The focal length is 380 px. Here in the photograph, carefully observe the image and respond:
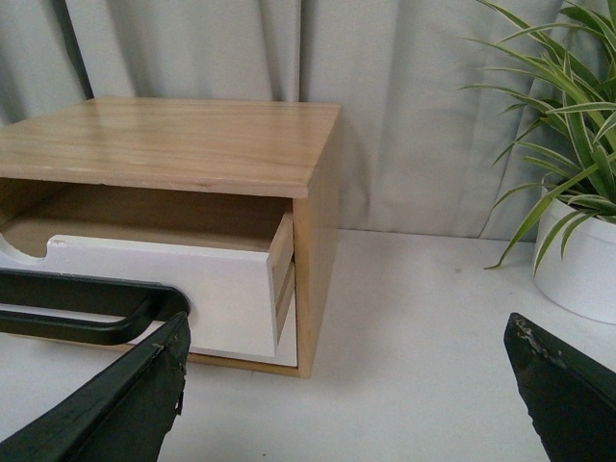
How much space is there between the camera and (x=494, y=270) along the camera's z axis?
1.730ft

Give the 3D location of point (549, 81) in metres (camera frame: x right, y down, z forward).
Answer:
(0.258, -0.166, 0.407)

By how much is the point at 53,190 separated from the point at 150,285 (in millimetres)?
312

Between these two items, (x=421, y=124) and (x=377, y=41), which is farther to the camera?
(x=421, y=124)

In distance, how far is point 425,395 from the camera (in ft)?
1.197

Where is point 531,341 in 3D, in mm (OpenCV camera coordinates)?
(51, 24, 87)

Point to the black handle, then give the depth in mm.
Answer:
(88,308), 248 mm

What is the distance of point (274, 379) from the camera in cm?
37.9

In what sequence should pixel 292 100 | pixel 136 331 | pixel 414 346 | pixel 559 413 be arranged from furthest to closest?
pixel 292 100 → pixel 414 346 → pixel 136 331 → pixel 559 413

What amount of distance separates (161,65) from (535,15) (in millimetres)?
469

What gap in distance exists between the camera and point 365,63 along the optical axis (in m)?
0.475

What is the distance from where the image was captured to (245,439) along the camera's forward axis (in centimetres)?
32.9

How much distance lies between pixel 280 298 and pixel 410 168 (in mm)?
361

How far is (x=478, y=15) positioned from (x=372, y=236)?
1.056ft

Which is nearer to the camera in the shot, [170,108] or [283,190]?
[283,190]

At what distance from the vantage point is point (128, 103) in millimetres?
505

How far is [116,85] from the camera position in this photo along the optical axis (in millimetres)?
534

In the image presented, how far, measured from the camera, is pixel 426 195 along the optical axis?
0.568 meters
